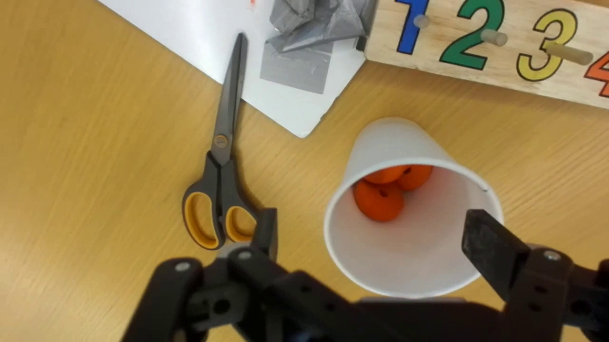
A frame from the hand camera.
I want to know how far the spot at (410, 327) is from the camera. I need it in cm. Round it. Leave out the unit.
9
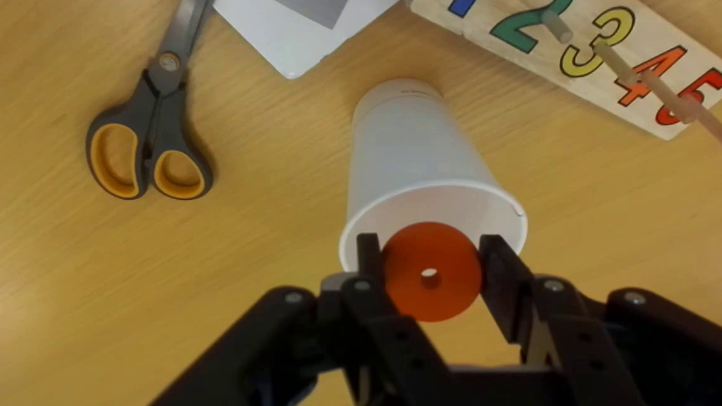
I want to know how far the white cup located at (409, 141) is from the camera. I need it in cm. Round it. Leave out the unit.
21
